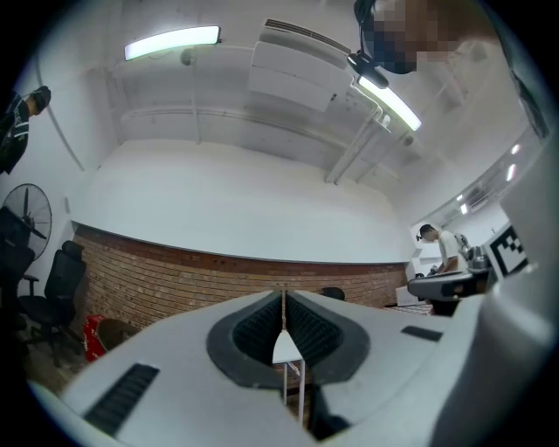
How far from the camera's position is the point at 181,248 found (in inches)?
40.36

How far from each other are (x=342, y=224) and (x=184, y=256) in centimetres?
190.7

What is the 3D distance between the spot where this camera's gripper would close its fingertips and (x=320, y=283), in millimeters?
1473

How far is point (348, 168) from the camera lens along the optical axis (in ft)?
5.841

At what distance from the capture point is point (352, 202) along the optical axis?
1.984m

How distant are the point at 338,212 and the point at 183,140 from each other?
267.3 centimetres

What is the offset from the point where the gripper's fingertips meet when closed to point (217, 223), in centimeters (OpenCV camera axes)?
(-62.8, -6.7, 110.9)

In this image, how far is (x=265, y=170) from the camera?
1.741 metres

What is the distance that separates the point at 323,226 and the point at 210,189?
141.2cm

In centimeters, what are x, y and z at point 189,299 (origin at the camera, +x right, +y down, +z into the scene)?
(-82.4, 68.0, 94.3)

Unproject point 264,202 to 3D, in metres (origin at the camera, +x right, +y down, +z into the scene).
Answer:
(-0.192, -0.257, 1.488)

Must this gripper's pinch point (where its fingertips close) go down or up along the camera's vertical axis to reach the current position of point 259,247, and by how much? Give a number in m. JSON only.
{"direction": "down", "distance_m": 0.168}

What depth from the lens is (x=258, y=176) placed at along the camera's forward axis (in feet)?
5.430

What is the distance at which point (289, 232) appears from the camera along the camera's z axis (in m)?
1.401

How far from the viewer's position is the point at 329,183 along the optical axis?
2.029 m

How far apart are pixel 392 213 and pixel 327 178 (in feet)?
5.788

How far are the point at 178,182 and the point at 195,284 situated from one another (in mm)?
1162

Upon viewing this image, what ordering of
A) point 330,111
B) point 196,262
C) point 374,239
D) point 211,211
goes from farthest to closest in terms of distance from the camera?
point 374,239
point 330,111
point 211,211
point 196,262

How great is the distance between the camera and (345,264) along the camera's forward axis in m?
1.566

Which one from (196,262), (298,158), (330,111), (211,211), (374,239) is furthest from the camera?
(298,158)

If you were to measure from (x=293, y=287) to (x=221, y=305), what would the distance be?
135.4 centimetres

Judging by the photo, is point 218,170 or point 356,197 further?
point 356,197

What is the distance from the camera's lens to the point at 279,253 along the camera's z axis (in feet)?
4.141

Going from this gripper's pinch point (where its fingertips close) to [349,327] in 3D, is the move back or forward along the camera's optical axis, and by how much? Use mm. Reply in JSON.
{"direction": "back", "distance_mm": 61}

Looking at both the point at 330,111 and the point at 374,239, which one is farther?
the point at 374,239

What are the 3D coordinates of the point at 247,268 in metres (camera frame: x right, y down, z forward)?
(-0.330, 0.438, 1.242)

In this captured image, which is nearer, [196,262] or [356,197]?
[196,262]
